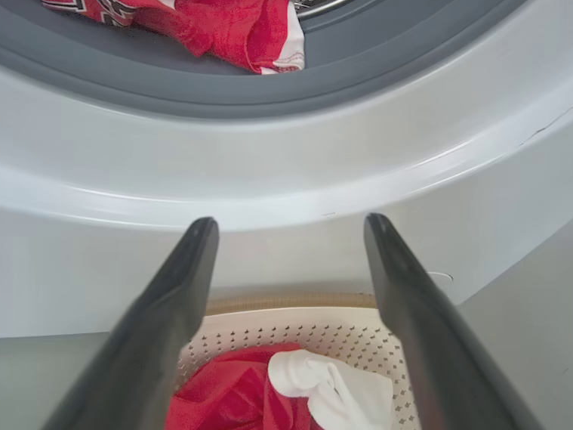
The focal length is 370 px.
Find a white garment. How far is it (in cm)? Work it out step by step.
Pixel: (348, 391)
Endpoints: (269, 376), (391, 418)
Size in pixels = sqrt((391 - 269)^2 + (418 - 376)^2) = 129 px
Actual size: about 10.3 cm
Distance = focal length * actual size / size in pixels = 370 * 10.3 / 129 = 29.5 cm
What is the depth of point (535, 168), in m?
0.24
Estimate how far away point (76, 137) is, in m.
0.20
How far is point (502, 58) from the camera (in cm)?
19.5
